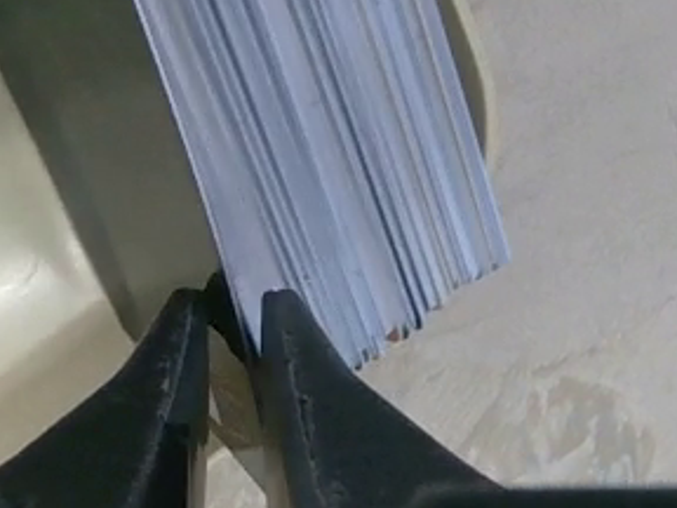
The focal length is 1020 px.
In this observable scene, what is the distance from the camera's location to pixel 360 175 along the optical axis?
6.48 inches

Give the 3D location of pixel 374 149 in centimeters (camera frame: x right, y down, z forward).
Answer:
(0.5, -1.7, 16.6)

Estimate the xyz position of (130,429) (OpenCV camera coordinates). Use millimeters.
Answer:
(-19, 16, 92)

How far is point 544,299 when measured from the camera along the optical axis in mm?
287

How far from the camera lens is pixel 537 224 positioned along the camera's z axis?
0.278 m

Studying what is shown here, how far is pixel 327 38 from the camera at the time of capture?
0.157 m

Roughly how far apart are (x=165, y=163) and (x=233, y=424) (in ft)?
0.142

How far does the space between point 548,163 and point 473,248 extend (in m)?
0.099

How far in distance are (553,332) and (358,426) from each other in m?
0.208

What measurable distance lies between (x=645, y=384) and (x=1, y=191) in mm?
210

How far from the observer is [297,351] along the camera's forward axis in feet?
0.379

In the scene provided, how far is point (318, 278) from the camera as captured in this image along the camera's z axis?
0.162 m

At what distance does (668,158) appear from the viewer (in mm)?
299

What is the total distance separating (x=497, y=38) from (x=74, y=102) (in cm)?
12.1

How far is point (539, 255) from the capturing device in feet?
0.924

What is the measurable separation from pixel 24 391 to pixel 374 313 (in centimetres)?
8.2

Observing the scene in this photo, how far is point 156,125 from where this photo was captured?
0.150m

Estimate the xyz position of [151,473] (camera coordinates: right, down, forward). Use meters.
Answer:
(-0.015, 0.017, 0.081)
